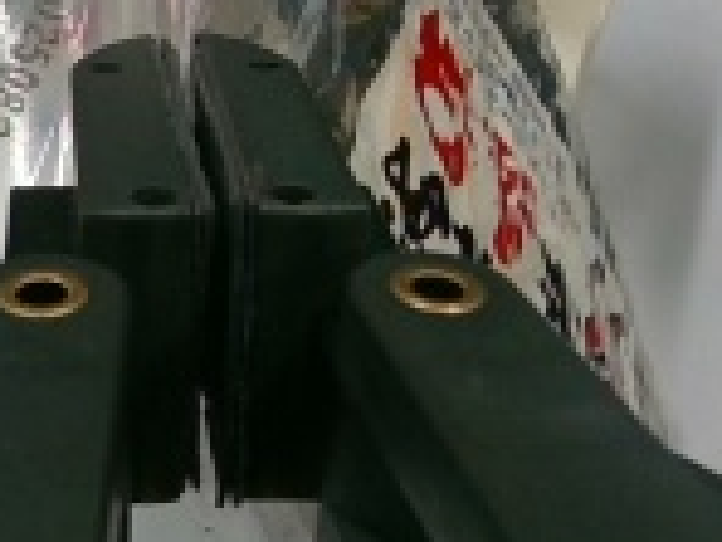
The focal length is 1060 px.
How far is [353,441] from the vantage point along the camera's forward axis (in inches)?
3.41

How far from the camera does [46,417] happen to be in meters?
0.063

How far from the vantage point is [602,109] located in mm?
453

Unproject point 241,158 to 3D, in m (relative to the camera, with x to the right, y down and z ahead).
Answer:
(-0.010, -0.010, 0.090)

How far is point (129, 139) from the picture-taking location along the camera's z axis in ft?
0.307

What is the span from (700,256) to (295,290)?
33.8cm

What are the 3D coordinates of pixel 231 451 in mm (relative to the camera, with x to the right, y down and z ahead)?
(-11, 15, 93)

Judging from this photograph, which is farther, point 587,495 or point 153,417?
point 153,417

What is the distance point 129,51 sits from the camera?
0.377 feet

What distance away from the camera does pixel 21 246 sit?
91 millimetres

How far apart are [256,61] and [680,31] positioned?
16.29 inches

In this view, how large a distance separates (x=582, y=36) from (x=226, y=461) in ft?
0.917

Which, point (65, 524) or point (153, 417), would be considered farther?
point (153, 417)

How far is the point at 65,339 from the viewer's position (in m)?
0.070

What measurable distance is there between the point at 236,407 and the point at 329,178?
2.1 centimetres

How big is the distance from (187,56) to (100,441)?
70 millimetres

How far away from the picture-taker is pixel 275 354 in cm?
8.8

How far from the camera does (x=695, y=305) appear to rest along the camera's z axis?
0.387m

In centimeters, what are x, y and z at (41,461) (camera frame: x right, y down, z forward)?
(-1.8, 1.1, 6.0)

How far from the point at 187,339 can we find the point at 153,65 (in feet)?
0.121
